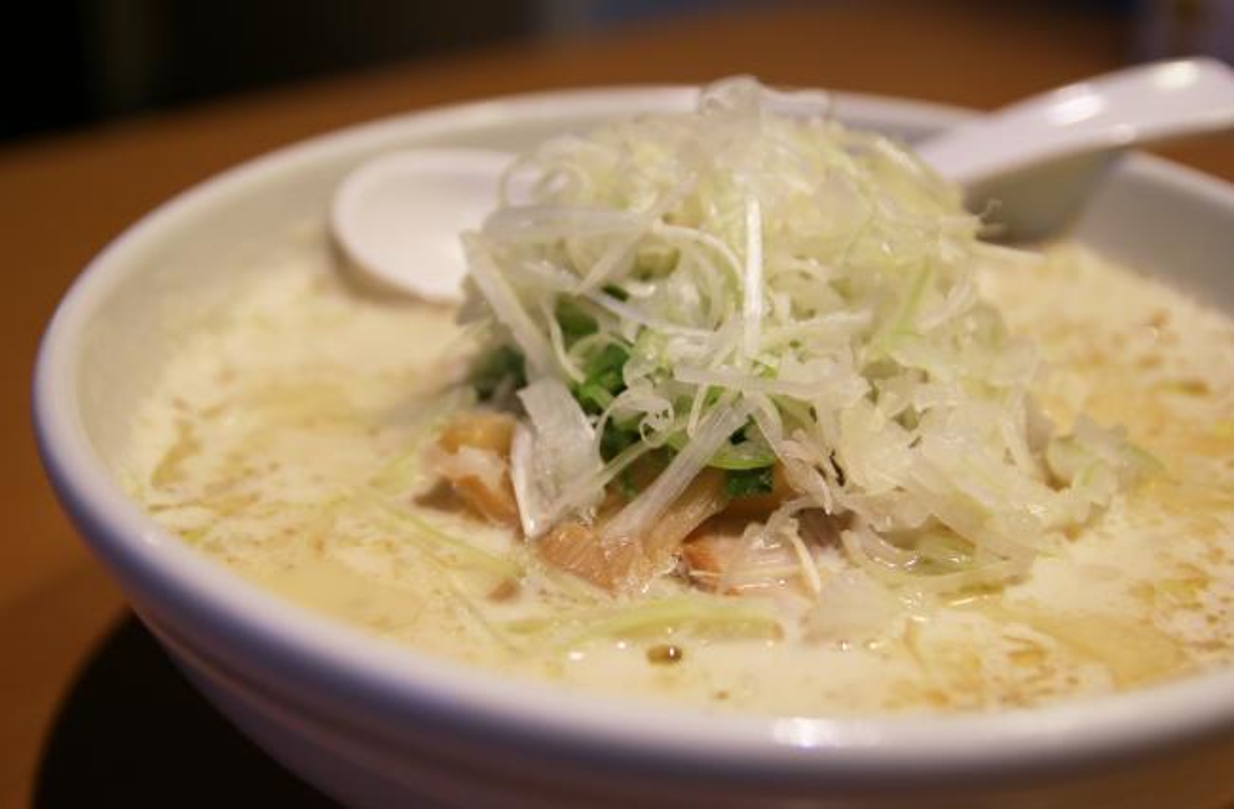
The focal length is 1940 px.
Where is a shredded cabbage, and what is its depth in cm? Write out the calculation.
Pixel: (779, 340)
Edge pixels: (500, 209), (1103, 500)
Size in pixels = sqrt((1103 - 500)^2 + (500 - 209)^2) = 670 px
Real size: about 9.5 cm
Depth = focal length * real size / size in pixels = 1940 * 9.5 / 670 = 27.5 cm
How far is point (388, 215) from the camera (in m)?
0.360
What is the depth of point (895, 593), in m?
0.250
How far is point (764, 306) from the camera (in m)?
0.270
